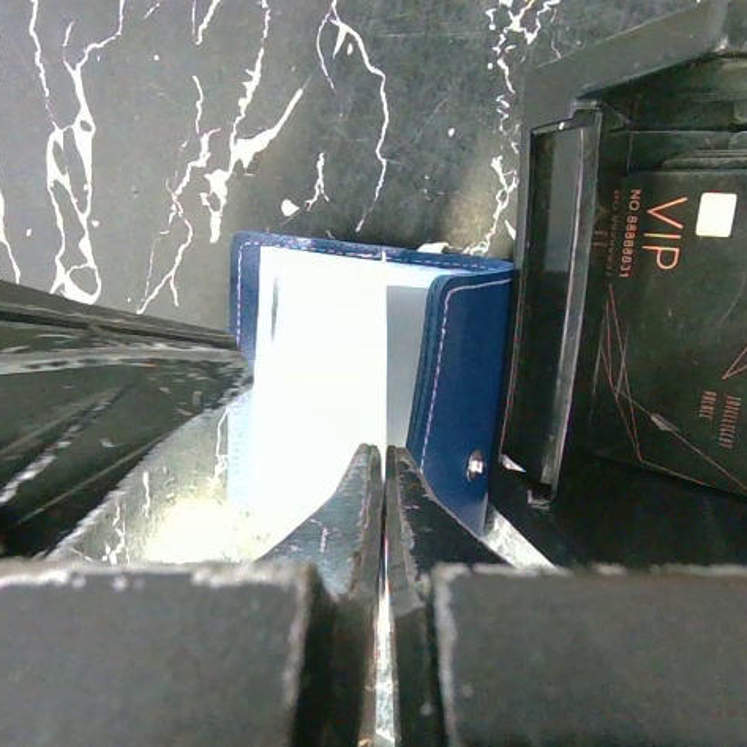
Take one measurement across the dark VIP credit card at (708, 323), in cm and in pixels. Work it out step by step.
Actual size ~ 8.5 cm
Endpoints: (677, 474), (741, 171)
Size in pixels = sqrt((741 - 677)**2 + (474 - 171)**2) = 310 px
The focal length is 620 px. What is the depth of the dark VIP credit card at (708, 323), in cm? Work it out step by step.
Depth = focal length * actual size / size in pixels = 620 * 8.5 / 310 = 17.0 cm
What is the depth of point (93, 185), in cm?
25.1
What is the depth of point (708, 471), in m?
0.177
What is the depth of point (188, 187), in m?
0.235
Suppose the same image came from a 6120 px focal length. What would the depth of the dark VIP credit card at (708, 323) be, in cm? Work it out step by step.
Depth = focal length * actual size / size in pixels = 6120 * 8.5 / 310 = 167.8 cm
